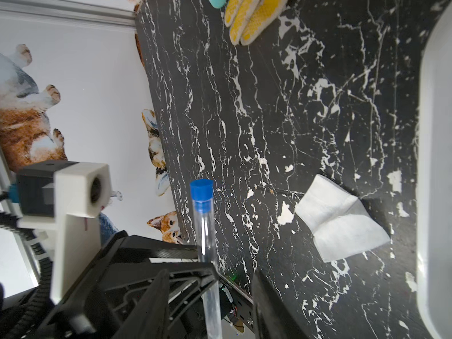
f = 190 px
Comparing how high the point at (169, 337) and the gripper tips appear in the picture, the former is lower.
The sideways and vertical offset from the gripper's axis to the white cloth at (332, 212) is 147 mm right and 60 mm down.
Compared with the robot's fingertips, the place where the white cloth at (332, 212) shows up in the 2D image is higher.
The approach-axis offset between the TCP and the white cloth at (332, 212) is 127 mm.
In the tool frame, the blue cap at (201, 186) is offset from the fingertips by 8 mm left, 21 mm up and 48 mm forward.
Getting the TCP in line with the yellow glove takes 49 mm right and 148 mm up.
